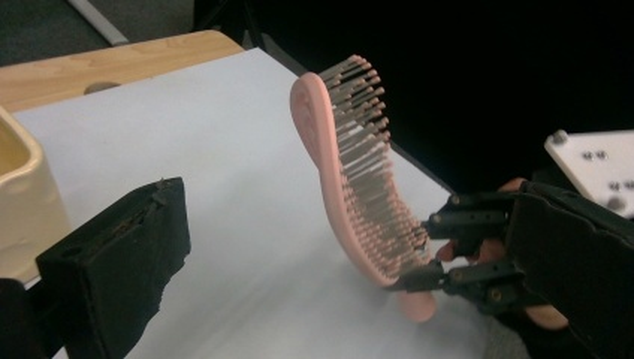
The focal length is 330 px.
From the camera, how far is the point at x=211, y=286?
277 millimetres

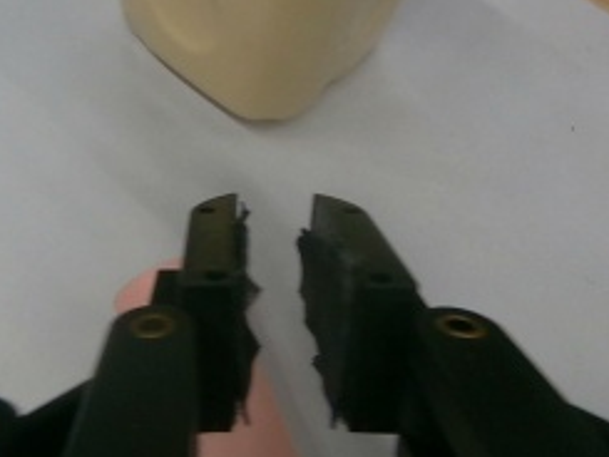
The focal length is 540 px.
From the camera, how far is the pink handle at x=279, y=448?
140 millimetres

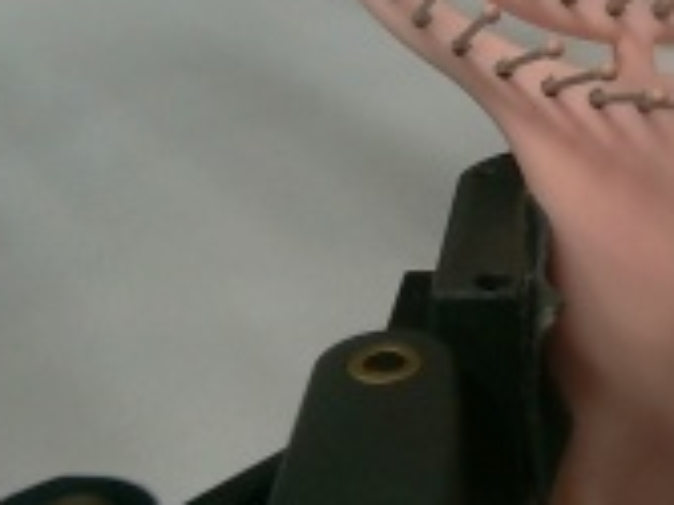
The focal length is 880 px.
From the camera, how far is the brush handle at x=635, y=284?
84 millimetres

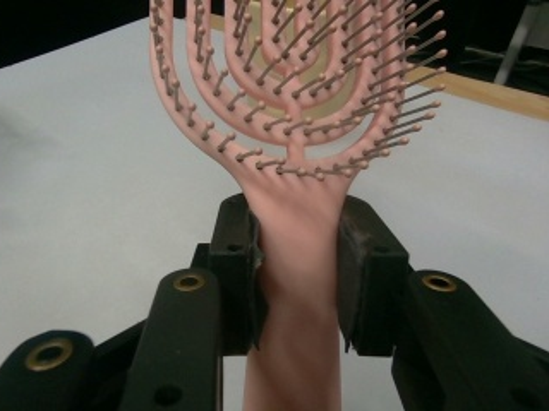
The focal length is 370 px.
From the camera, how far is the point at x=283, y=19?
79 millimetres

